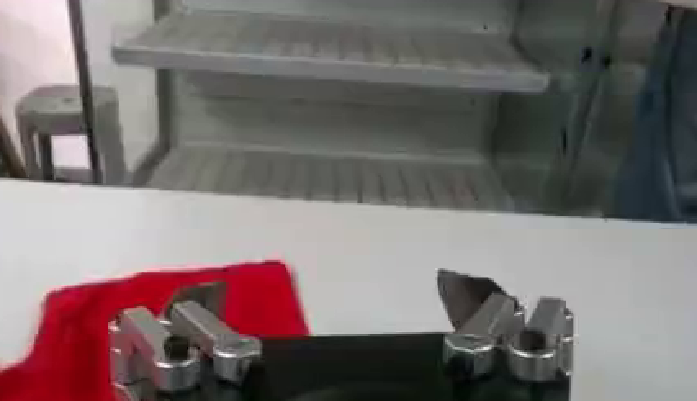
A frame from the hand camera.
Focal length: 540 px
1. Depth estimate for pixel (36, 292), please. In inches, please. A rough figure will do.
13 in
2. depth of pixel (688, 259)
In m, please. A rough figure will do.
0.42 m
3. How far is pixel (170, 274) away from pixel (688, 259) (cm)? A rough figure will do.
38 cm
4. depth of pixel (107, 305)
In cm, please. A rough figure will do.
32 cm
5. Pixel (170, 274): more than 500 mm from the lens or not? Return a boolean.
false
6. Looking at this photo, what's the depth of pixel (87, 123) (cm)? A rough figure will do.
104 cm
